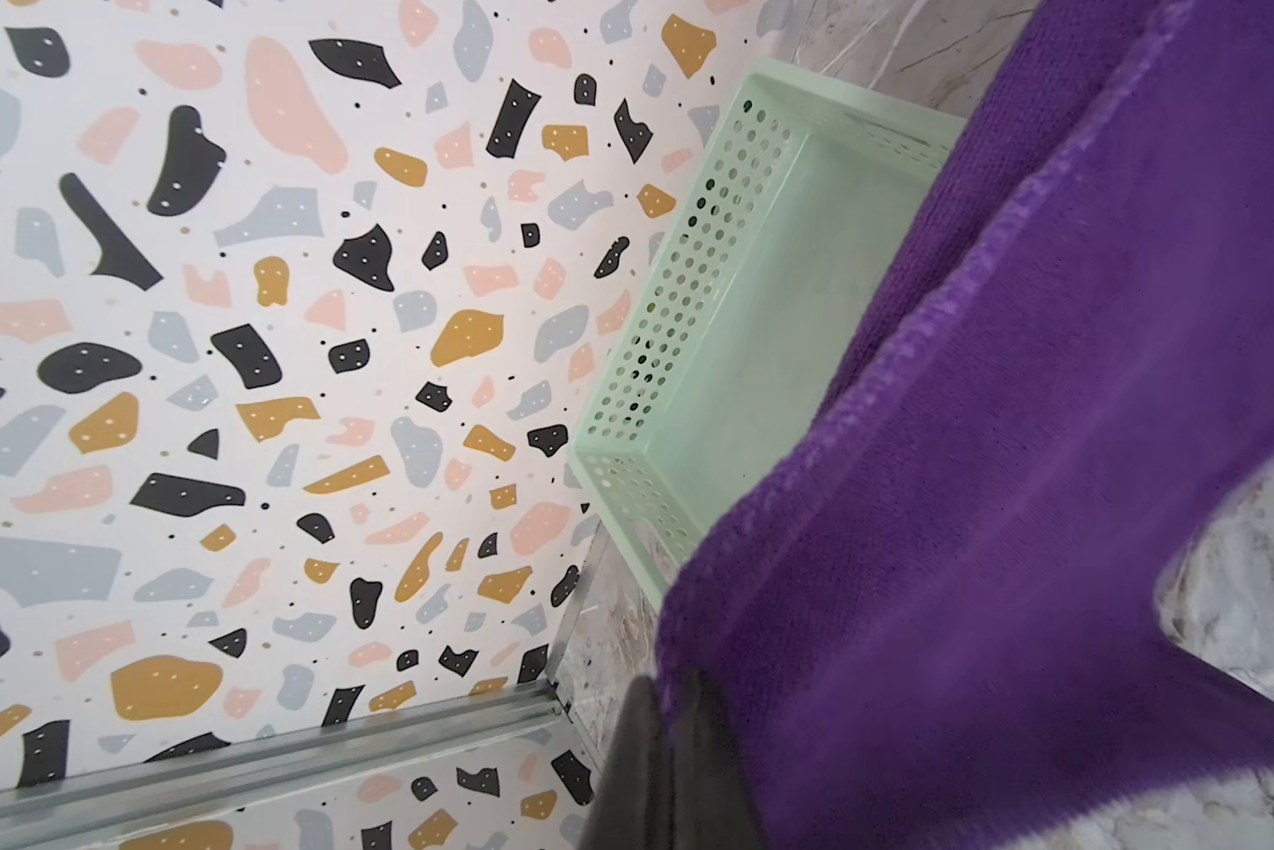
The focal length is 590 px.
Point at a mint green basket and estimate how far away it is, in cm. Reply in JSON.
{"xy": [824, 159], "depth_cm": 45.9}
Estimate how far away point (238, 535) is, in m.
0.431
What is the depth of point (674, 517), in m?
0.497
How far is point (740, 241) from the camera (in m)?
0.492
